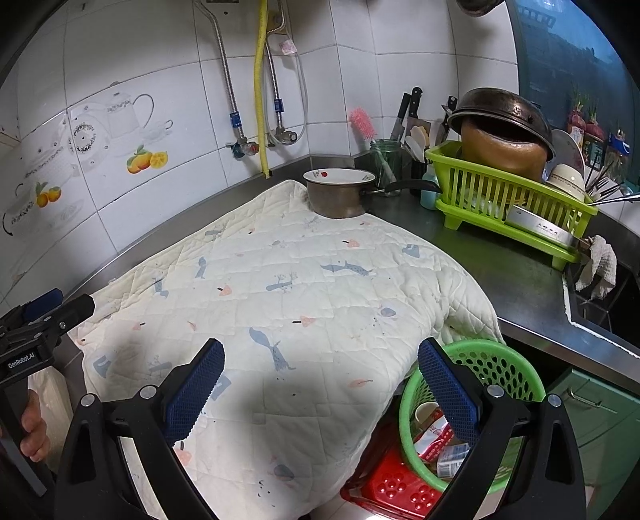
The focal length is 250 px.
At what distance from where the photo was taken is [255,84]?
0.460 metres

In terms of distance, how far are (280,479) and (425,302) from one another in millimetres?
314

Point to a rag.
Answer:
(598, 265)

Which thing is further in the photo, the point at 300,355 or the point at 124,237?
the point at 124,237

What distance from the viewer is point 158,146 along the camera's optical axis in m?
0.401

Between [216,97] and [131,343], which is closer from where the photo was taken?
[131,343]

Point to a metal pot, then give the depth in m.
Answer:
(340, 194), 0.552 m

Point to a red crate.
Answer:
(396, 480)

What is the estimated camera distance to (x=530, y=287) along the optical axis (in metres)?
0.348

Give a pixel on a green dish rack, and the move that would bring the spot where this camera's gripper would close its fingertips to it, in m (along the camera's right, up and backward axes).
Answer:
[510, 200], offset (0.392, 0.184, -0.248)

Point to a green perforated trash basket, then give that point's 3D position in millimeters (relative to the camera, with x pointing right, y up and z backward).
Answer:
(492, 367), at (325, -179, -354)

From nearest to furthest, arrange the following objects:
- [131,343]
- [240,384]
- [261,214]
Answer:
[240,384] → [131,343] → [261,214]

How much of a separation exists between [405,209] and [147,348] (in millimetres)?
678

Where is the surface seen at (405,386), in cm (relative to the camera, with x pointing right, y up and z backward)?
(13.1, -17.2, -32.9)

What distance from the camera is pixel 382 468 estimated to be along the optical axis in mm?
404

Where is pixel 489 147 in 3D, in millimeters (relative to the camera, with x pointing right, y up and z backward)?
(334, 245, -352)

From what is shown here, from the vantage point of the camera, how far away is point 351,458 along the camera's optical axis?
0.738 feet

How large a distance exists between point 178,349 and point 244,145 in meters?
0.477

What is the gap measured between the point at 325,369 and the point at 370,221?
15.36 inches

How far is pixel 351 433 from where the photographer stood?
231 millimetres

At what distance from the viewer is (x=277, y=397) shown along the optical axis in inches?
10.70

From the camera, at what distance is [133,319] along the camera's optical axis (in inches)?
15.60
